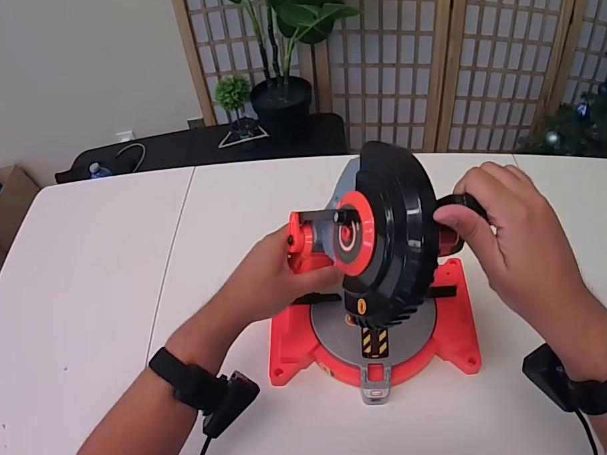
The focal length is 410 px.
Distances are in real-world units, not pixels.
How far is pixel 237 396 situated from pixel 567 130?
4.041 ft

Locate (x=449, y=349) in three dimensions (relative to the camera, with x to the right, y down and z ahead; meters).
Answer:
(0.173, 0.144, 0.450)

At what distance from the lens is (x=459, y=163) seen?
5.033 ft

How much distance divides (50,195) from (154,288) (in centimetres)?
39.5

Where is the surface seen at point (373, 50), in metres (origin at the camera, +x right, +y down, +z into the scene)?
(0.205, -0.547, 1.167)

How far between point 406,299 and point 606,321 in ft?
0.497

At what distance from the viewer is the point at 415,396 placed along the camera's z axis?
44.7 centimetres

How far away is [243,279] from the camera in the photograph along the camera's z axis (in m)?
0.386

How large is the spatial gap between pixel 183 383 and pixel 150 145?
1.248 m

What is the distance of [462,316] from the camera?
456 mm

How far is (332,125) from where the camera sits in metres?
1.340

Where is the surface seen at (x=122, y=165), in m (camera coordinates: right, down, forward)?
(-0.594, -0.208, 1.242)

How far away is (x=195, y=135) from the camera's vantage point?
139.9cm

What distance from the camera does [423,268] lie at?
0.259 metres

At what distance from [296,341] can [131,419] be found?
22.5 centimetres

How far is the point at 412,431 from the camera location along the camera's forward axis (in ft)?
1.388

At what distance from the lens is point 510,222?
0.781 feet
